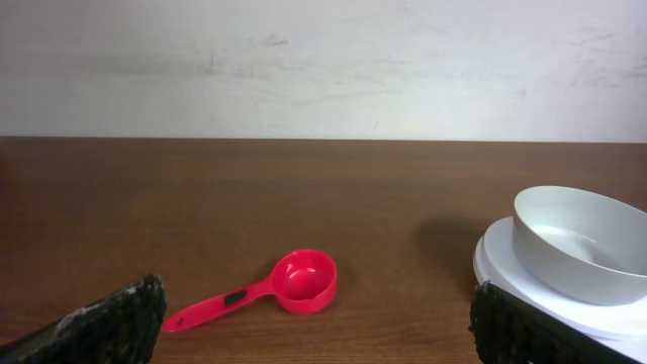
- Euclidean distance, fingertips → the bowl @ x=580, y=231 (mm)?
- Distance is 341 millimetres.
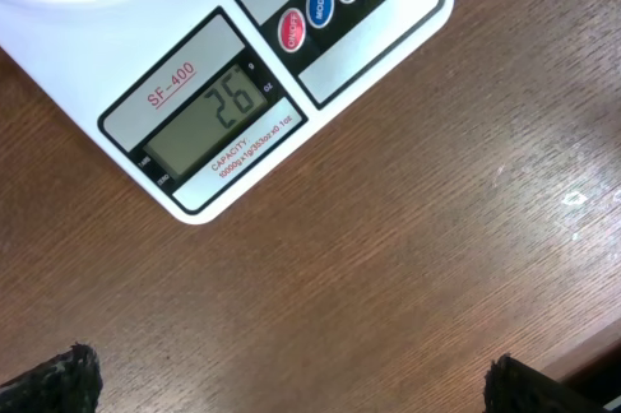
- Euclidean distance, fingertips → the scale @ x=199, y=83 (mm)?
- Distance is 123 millimetres.
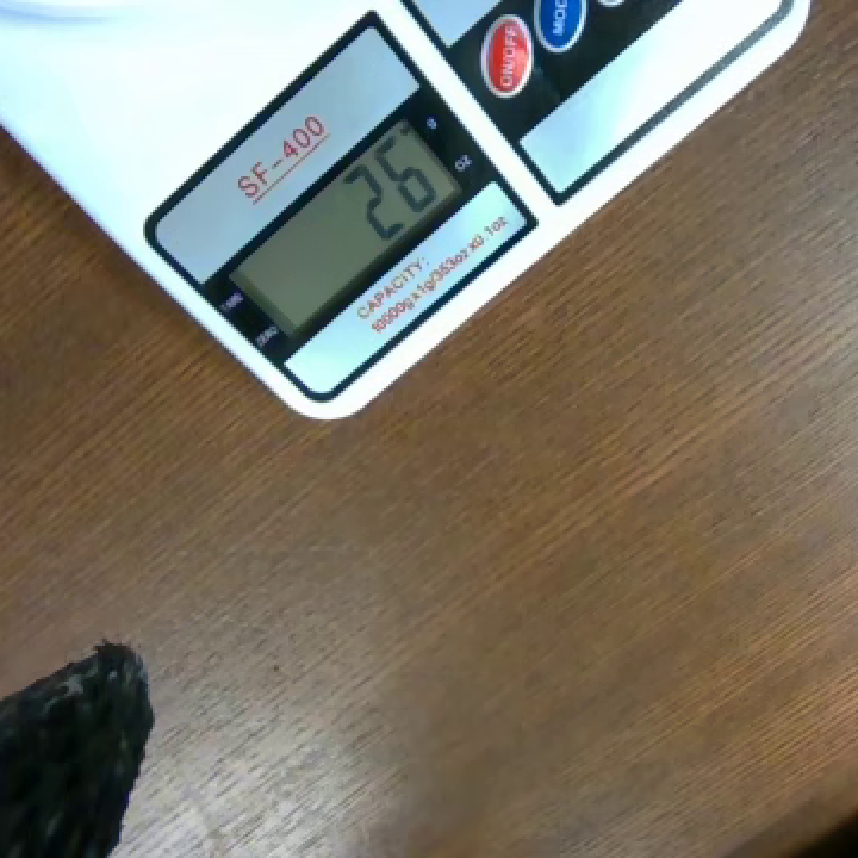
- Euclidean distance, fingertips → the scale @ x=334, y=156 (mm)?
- Distance is 123 millimetres.
